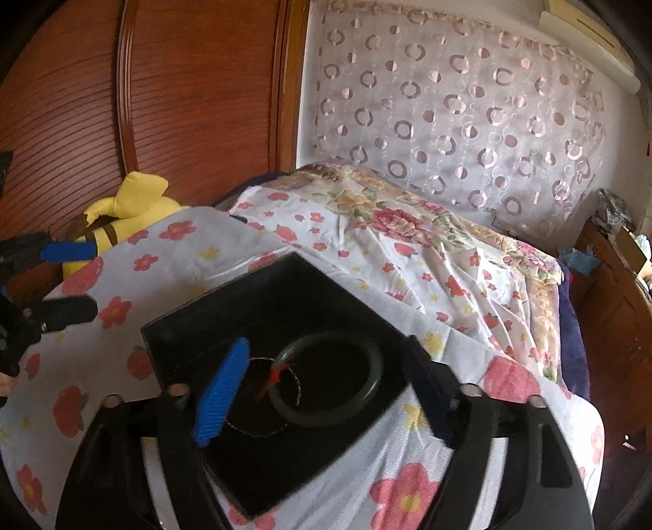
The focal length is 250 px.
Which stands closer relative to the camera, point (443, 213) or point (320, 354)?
point (320, 354)

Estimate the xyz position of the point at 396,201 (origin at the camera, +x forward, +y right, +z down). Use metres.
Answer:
(1.069, 0.322, -0.332)

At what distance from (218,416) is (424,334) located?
7.55 inches

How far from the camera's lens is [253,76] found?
2.514 ft

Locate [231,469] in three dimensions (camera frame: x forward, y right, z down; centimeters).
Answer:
(11.1, -5.7, 11.9)

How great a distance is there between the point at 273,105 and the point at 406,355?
1202 millimetres

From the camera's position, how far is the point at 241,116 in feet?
2.766

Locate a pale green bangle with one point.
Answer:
(375, 367)

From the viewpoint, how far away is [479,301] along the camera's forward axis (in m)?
0.624

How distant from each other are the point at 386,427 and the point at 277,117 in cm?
123.6

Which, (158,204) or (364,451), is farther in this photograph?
(158,204)

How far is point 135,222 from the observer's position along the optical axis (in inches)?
18.83

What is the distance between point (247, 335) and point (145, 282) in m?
0.147

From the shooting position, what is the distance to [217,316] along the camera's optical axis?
16.5 centimetres

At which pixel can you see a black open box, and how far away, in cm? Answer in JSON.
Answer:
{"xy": [196, 321], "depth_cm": 15.2}

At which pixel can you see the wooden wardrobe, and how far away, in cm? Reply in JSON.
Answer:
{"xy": [196, 90], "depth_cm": 60.2}

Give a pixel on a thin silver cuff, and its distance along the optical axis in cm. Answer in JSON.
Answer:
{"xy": [245, 427], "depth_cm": 13.4}

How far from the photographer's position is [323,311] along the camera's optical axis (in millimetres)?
183

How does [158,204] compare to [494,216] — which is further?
[494,216]

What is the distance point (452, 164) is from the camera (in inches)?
59.28

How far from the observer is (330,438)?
5.08 inches
